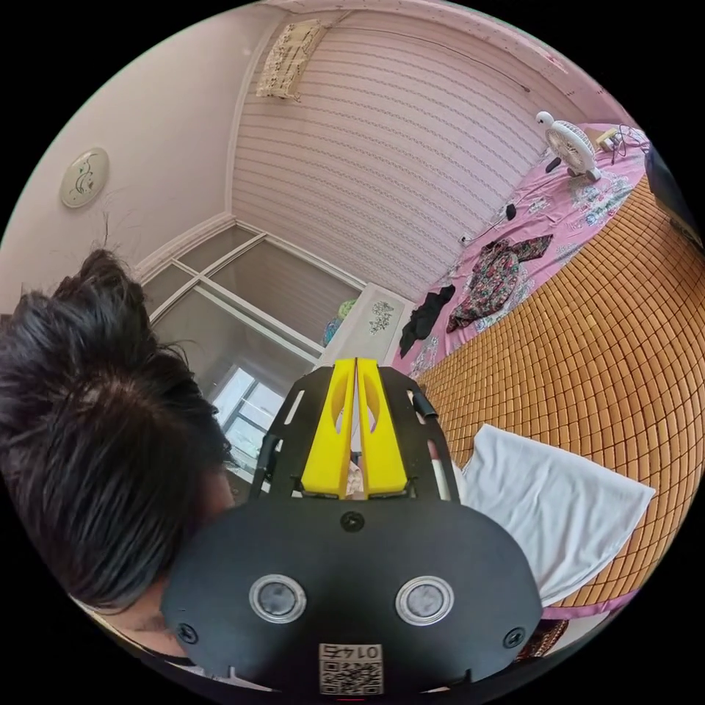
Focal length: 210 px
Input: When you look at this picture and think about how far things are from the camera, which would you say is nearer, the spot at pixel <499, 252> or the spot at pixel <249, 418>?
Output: spot at pixel <499, 252>
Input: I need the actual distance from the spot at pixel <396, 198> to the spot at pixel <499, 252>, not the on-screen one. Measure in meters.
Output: 0.97
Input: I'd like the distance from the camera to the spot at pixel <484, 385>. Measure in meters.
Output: 0.56
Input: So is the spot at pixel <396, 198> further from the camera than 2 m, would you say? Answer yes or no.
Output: no
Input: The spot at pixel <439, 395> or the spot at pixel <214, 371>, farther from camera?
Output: spot at pixel <214, 371>
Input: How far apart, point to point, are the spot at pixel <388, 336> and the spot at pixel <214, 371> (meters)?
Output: 1.33
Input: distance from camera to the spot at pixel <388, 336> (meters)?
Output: 1.62
